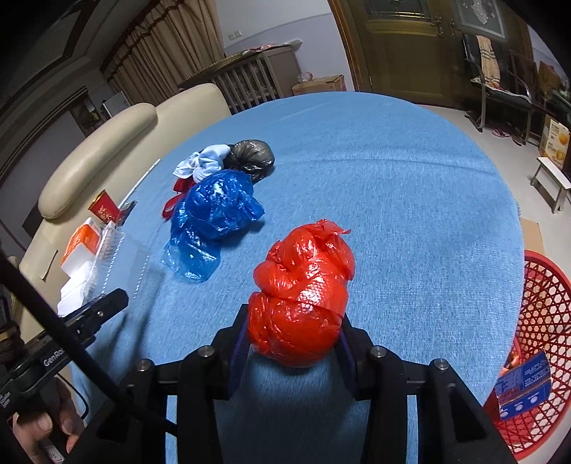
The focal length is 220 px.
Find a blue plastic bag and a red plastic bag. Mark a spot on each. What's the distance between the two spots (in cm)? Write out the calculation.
Blue plastic bag: pixel (218, 207), depth ≈ 18.6 cm
Red plastic bag: pixel (296, 313), depth ≈ 8.8 cm
Difference in the image plane ≈ 9.2 cm
Depth difference = 18.6 − 8.8 = 9.8 cm
Distance = √(difference in the image plane² + depth difference²) = √(9.2² + 9.8²) = 13.4 cm
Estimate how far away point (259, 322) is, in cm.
9.6
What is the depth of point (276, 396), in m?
0.121
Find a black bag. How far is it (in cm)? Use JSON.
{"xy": [250, 157], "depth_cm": 26.4}
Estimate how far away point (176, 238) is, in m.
0.210
